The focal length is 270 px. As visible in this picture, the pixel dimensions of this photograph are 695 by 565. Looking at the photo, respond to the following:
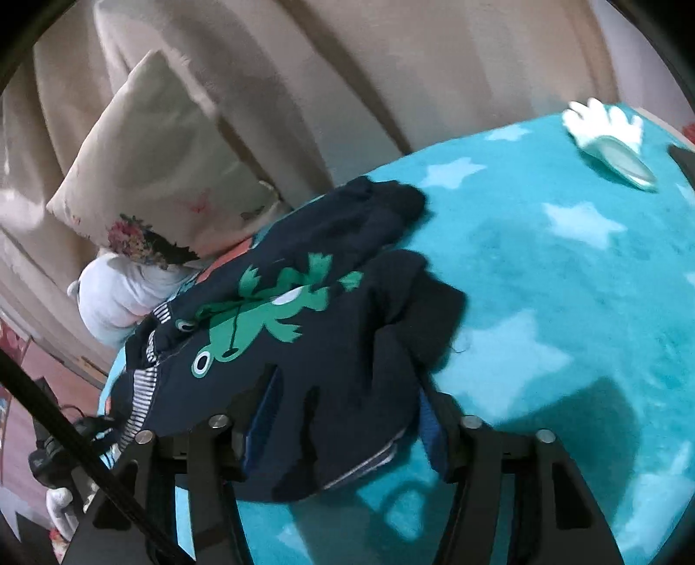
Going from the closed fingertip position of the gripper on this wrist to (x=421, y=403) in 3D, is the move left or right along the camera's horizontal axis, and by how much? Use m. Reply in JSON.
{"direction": "right", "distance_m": 0.028}

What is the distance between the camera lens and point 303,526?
3.60 inches

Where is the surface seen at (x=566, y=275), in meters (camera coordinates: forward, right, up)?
(0.099, 0.111, 0.011)

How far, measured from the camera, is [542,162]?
14.9cm

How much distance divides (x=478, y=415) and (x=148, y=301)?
52.9 centimetres

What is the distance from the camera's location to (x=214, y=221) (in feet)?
0.99

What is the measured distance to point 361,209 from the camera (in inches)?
7.28

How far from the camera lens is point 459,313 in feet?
0.40

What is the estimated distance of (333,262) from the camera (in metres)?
0.18

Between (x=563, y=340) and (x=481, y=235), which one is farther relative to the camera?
(x=481, y=235)

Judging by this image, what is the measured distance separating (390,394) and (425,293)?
0.179 feet

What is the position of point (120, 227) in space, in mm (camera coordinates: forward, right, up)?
(256, -300, 96)

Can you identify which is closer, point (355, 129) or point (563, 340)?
point (563, 340)

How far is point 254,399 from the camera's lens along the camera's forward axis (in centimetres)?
8.9

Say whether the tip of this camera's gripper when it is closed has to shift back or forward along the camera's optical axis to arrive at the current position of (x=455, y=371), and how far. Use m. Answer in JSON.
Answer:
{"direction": "back", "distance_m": 0.022}

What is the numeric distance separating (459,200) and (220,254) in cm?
32.0

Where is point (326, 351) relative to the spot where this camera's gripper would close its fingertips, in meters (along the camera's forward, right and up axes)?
(0.013, -0.010, 0.008)

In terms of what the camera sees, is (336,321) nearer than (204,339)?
Yes

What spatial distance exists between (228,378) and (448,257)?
0.17 metres

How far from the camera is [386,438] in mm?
94

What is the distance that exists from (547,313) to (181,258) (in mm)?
421

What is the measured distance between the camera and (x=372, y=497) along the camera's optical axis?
0.09 metres

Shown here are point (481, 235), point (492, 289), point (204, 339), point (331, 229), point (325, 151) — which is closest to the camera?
point (492, 289)

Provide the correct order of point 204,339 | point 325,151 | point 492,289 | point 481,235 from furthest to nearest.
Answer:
point 325,151, point 204,339, point 481,235, point 492,289

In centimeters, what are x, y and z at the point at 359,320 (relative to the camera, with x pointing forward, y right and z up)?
(13.7, 0.8, -1.1)

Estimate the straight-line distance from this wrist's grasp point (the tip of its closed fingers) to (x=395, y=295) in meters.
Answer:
0.05

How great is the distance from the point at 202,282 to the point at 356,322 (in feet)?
0.61
